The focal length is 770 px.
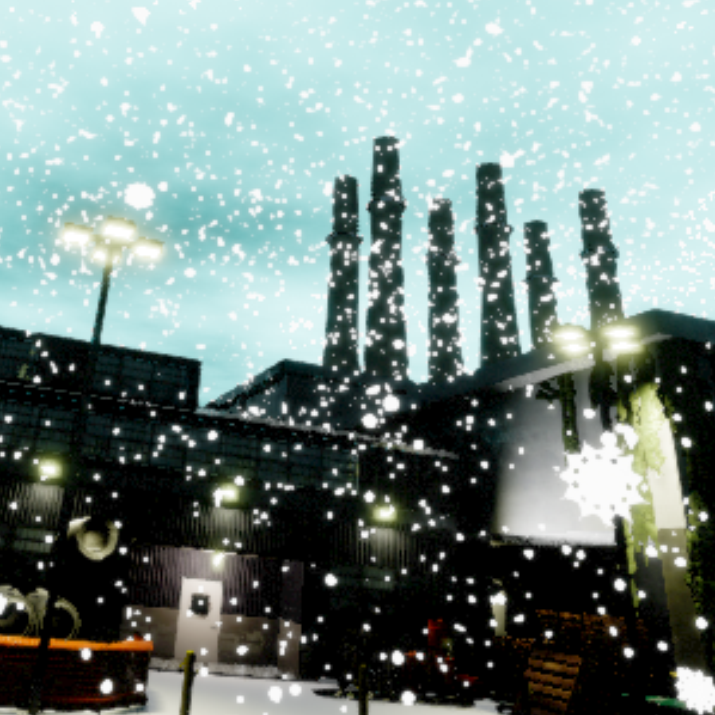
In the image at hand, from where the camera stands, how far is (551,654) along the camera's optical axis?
23.8 meters

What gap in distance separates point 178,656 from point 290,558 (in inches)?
199

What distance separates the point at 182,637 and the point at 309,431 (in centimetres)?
809

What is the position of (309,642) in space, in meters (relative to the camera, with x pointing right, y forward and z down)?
(-1.93, 27.81, 9.03)

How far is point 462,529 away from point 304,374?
71.1 ft

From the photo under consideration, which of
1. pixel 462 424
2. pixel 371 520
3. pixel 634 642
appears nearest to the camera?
pixel 634 642

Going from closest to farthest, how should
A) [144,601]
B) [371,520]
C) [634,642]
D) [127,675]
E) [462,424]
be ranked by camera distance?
[127,675] → [634,642] → [144,601] → [371,520] → [462,424]

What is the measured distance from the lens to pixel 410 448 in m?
30.9

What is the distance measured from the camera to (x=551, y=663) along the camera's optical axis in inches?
930

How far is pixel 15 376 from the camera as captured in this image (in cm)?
2777

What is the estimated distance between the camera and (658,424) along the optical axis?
24.1 metres

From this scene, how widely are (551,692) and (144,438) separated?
1371 cm

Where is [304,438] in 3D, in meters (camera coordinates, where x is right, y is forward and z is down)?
(-2.17, 29.21, 2.75)

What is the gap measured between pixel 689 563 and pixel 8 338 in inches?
893

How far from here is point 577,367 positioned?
27.7 m

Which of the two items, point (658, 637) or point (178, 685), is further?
point (658, 637)

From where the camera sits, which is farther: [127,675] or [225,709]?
[225,709]

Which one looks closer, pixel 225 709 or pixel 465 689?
pixel 225 709

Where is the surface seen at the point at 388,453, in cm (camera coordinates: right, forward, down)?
(84, 3065, 328)

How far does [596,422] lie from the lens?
2713cm

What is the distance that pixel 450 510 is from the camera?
31299mm

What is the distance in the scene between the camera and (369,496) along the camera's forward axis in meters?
13.3

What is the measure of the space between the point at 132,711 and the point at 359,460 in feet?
45.2
